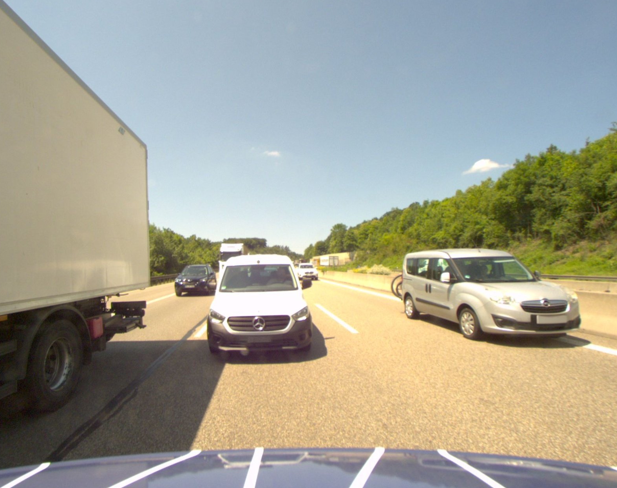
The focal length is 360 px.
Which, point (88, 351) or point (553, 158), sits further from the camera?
point (553, 158)

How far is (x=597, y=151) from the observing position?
47055 mm

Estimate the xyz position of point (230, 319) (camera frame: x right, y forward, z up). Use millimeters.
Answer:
(-1265, 5424, -1193)

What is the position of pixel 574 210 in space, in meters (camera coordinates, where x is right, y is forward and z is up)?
(31.34, 48.55, 3.77)

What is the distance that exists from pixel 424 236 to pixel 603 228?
33.1 m

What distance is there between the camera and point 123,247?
213 inches

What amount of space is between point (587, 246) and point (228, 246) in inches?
1562

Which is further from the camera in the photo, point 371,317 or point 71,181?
point 371,317

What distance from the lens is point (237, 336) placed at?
18.0ft

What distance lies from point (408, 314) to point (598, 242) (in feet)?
144

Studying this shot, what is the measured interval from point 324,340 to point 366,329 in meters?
1.62

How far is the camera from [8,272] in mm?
2803

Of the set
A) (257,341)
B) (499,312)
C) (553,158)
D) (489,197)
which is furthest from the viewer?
(489,197)

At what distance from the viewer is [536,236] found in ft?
179

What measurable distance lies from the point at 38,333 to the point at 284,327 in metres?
3.24

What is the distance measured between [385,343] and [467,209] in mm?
64514

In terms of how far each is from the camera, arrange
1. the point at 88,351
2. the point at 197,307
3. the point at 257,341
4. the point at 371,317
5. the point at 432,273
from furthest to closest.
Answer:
the point at 197,307 → the point at 371,317 → the point at 432,273 → the point at 257,341 → the point at 88,351

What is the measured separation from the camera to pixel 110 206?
499 centimetres

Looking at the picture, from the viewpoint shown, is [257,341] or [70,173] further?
[257,341]

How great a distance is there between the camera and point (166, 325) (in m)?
9.74

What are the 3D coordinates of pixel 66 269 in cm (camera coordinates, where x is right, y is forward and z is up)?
(-279, 372, -29)

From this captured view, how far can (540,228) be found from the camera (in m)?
51.2

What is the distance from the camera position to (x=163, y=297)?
1870 cm
